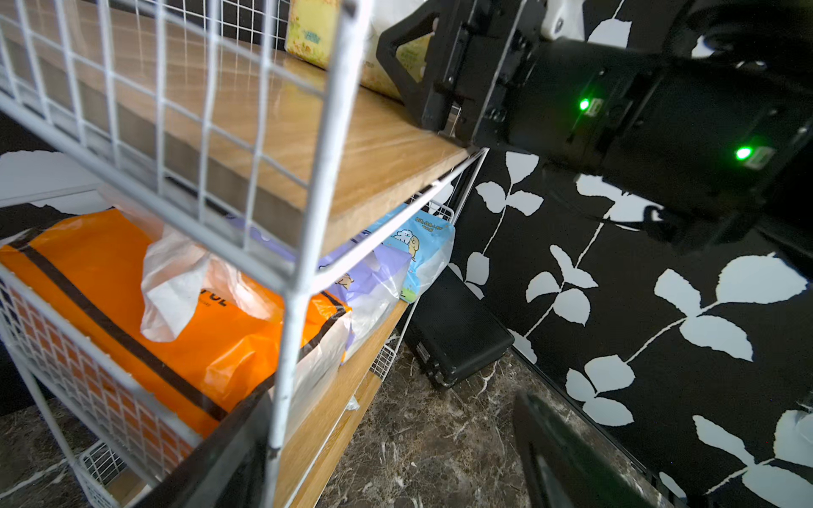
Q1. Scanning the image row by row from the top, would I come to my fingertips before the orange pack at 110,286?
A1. No.

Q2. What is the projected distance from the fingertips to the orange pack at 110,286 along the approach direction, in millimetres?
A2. 44 mm.

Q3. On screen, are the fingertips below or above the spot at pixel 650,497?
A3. Above.

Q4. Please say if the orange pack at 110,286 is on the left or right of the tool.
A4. Left.

